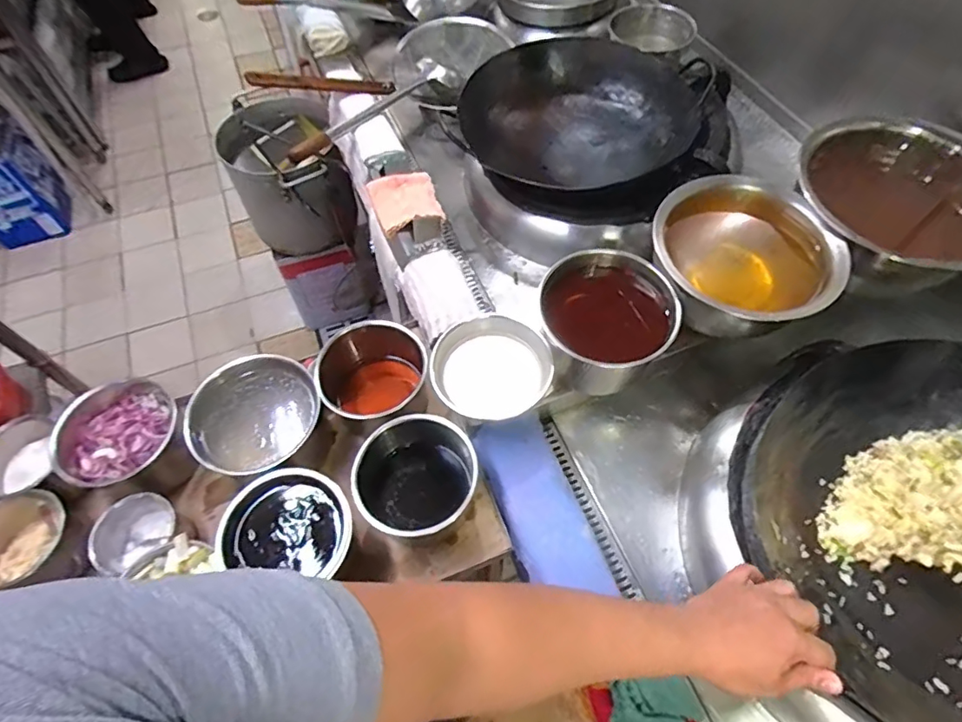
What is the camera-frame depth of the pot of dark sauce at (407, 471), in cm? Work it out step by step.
Edge pixels: (415, 414), (415, 546)
Real size across the line of sight: about 17.9 cm
Size in the image = 546 - 414 = 132 px
Focal length: about 530 px
Depth = focal length * real size / size in the image = 530 * 17.9 / 132 = 71.9 cm
